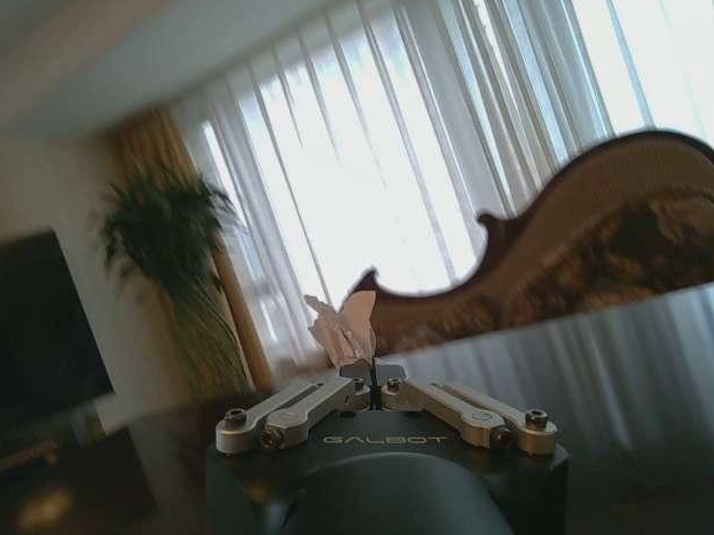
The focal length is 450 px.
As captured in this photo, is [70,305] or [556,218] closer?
[556,218]

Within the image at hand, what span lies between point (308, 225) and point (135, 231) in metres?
0.995

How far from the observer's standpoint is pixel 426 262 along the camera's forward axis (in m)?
2.544

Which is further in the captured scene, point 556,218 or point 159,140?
point 159,140

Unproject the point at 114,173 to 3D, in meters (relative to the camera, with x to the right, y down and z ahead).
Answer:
(-1.652, -0.639, 2.999)

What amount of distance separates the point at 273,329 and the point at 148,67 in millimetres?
1690

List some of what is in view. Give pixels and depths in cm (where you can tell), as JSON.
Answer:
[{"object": "glossy black counter", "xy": [628, 370]}, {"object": "sofa", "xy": [582, 244], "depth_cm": 147.9}]

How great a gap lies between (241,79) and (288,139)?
0.499 metres

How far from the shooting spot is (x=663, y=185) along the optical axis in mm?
1522

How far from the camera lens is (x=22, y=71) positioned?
217.9cm

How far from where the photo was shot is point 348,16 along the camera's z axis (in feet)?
8.181

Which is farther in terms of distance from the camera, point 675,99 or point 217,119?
point 217,119

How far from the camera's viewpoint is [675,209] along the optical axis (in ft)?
4.428

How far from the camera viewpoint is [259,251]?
2916mm

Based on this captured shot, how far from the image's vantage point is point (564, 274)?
1.499 meters

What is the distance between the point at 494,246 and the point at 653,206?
0.581m

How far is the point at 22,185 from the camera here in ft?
8.018

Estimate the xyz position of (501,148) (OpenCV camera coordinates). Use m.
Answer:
(0.745, -0.616, 2.328)
